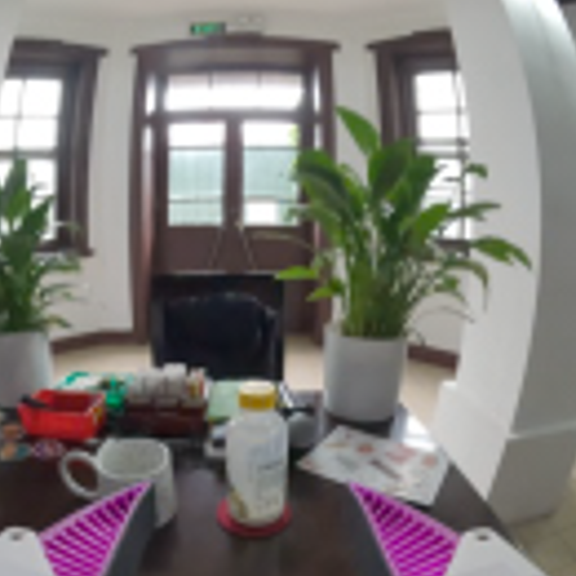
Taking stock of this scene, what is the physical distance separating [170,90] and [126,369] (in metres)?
2.787

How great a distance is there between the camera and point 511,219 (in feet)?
3.850

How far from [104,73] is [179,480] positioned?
389.0cm

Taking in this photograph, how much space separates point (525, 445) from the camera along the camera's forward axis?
107.4 centimetres

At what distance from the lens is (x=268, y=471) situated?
0.375 m

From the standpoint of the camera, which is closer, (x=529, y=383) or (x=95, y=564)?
(x=95, y=564)

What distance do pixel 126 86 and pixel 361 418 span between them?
368.5 cm

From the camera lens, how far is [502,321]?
4.048ft

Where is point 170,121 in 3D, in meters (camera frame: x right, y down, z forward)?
(-1.118, -1.702, 3.520)

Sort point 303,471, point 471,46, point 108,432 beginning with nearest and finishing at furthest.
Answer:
1. point 303,471
2. point 108,432
3. point 471,46

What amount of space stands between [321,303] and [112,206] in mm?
2154

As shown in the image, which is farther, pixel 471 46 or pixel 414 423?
pixel 471 46

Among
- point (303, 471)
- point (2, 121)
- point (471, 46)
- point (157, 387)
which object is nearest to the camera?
point (303, 471)

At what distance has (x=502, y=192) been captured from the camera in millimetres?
1212

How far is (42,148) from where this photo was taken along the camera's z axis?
294.0 centimetres

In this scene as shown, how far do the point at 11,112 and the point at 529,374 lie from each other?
408.8cm

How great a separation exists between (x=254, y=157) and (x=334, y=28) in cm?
162.3

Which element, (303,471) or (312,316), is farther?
(312,316)

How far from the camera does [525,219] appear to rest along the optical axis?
1.096m

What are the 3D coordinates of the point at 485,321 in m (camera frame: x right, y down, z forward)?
(0.766, 0.105, 1.357)

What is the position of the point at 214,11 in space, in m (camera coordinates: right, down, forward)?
(-0.601, -2.754, 3.007)

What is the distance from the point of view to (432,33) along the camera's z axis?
2669 millimetres

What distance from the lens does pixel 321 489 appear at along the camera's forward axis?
18.36 inches
